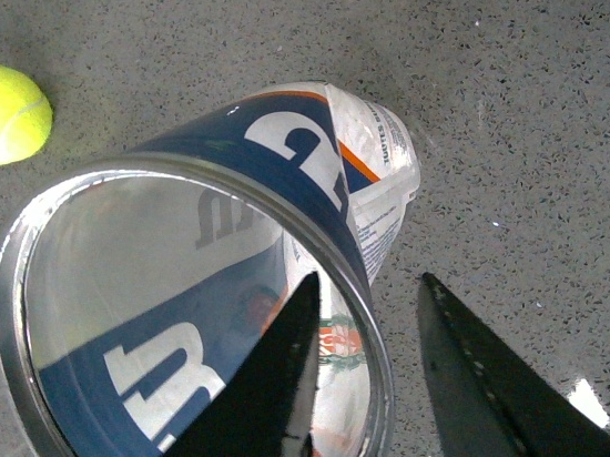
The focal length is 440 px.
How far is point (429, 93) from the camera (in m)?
0.257
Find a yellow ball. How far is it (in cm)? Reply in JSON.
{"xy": [8, 108], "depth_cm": 29.1}
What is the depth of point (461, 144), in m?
0.256
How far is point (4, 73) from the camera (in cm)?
29.7
